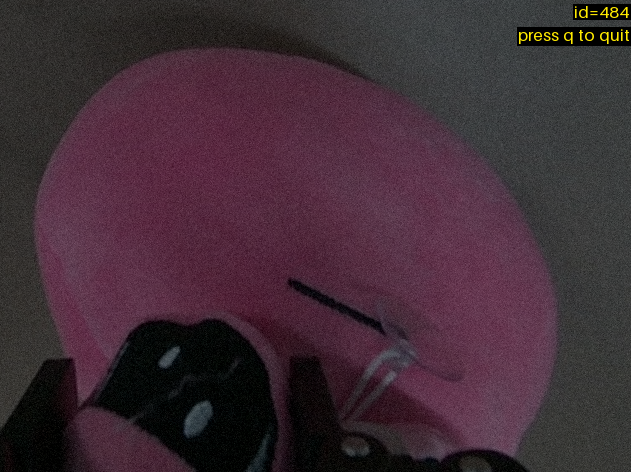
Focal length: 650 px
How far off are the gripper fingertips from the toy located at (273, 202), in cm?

5.6 centimetres

